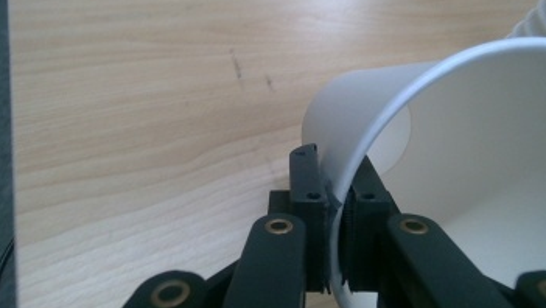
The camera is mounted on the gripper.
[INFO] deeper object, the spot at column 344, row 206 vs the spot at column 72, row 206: the spot at column 72, row 206
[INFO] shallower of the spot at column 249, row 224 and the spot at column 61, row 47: the spot at column 249, row 224
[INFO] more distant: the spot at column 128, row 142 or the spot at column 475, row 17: the spot at column 475, row 17
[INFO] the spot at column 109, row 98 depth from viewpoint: 23.7 cm
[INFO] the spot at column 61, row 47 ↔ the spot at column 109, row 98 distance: 5.9 cm
